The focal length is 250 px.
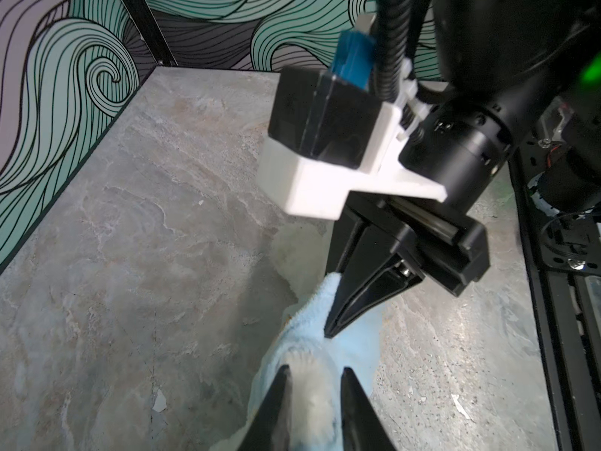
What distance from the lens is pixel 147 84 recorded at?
0.579 meters

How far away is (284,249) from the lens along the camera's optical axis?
346 millimetres

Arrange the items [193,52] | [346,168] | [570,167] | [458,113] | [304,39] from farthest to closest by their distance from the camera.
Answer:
1. [193,52]
2. [304,39]
3. [570,167]
4. [458,113]
5. [346,168]

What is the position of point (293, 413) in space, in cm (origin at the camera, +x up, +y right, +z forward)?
(-7.5, -0.2, 10.6)

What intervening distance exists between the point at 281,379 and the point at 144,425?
0.959 ft

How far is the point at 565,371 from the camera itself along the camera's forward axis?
241mm

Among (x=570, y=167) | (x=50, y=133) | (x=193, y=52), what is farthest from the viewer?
(x=193, y=52)

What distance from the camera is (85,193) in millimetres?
447

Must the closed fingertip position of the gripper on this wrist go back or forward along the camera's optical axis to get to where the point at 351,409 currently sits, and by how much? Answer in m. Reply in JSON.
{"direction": "back", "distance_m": 0.024}

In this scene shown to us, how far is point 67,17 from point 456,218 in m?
0.693

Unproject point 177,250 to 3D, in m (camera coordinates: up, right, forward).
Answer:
(-0.034, -0.173, 0.371)

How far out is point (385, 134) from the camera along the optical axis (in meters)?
0.095

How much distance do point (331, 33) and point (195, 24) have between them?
304 millimetres

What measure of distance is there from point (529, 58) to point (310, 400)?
0.171 metres

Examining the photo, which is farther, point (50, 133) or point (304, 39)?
point (304, 39)

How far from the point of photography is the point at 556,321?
0.263m

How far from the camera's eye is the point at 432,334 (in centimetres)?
27.6

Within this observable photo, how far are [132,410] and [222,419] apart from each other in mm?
104

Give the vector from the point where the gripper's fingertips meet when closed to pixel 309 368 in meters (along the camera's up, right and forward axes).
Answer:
(-0.011, 0.000, 0.026)

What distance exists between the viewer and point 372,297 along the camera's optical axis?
0.170 meters

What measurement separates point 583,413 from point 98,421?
497 millimetres

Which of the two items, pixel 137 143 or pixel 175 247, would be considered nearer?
pixel 175 247

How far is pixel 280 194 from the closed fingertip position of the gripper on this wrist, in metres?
0.065

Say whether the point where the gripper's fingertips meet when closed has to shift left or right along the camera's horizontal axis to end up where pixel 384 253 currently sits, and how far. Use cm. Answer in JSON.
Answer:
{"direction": "right", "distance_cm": 4.1}

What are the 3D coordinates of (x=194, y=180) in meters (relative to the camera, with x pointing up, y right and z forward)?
(0.069, -0.174, 0.430)

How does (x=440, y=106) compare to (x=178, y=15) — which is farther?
(x=178, y=15)

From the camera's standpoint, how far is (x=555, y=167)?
0.294 m
